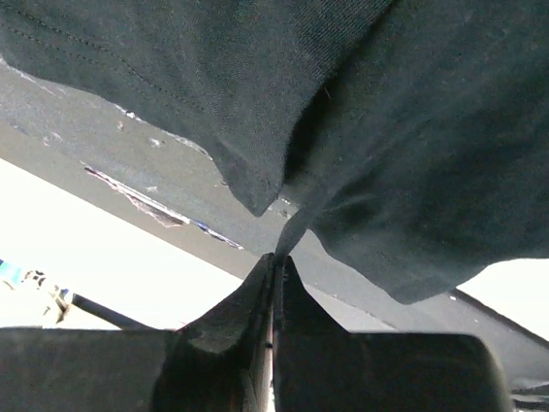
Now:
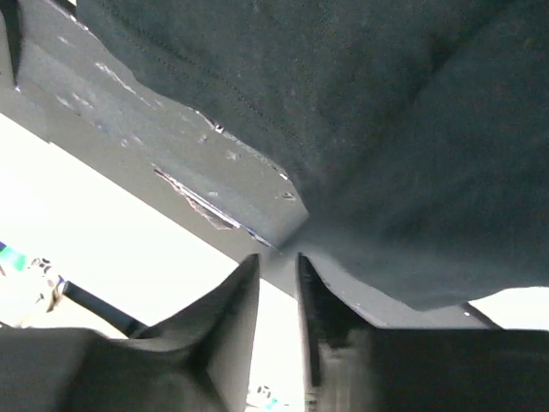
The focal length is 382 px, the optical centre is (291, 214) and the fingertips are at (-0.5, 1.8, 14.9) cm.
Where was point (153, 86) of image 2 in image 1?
[30, 70]
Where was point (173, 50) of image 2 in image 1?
[35, 19]
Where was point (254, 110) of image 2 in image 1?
[150, 84]
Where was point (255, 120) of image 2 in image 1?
[155, 96]
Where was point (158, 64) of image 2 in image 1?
[23, 40]
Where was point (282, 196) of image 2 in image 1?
[221, 184]
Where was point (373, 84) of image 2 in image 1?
[260, 25]
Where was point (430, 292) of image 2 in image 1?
[409, 276]
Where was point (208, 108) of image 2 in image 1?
[103, 89]
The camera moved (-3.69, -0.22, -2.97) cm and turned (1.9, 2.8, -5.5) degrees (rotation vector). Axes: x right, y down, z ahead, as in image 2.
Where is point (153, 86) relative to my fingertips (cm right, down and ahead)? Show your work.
Same point in image 1: (30, 70)
Lens distortion: small
Corrected for the turn = (30, 70) rotated by (-1.9, -2.8, 5.5) degrees = (20, 54)
Shift in x = 20 - 153 = -133 px
Pixels from centre = 20 - 291 = -271 px
Depth = (focal length * move right - pixels from centre * move ahead) / shift = (382 * (-3.69) - (-271) * (-2.97)) / (-133) = (-1409.58 - 804.87) / (-133) = -2214.45 / (-133) = 16.6 cm
Right of the camera = (x - centre x) * depth / focal length = (153 - 291) * 16.6 / 382 = -6.0 cm
Down from the camera = (y - centre y) * depth / focal length = (86 - 214) * 16.6 / 382 = -5.6 cm
Offset = (right, down, depth) - fingertips = (-6.0, -5.6, 16.6) - (-0.5, 1.8, 14.9) = (-5.5, -7.4, 1.7) cm
If I closed now, would that point be between the fingertips? no
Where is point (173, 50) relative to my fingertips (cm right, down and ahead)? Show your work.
Same point in image 1: (35, 19)
Lens distortion: small
Corrected for the turn = (35, 19) rotated by (-1.9, -2.8, 5.5) degrees = (32, 4)
Shift in x = 32 - 173 = -141 px
Pixels from centre = 32 - 291 = -259 px
Depth = (focal length * move right - pixels from centre * move ahead) / shift = (382 * (-3.69) - (-259) * (-2.97)) / (-141) = (-1409.58 - 769.23) / (-141) = -2178.81 / (-141) = 15.5 cm
Right of the camera = (x - centre x) * depth / focal length = (173 - 291) * 15.5 / 382 = -4.8 cm
Down from the camera = (y - centre y) * depth / focal length = (50 - 214) * 15.5 / 382 = -6.7 cm
Offset = (right, down, depth) - fingertips = (-4.8, -6.7, 15.5) - (-0.5, 1.8, 14.9) = (-4.3, -8.5, 0.6) cm
If I closed now, would that point be between the fingertips? no
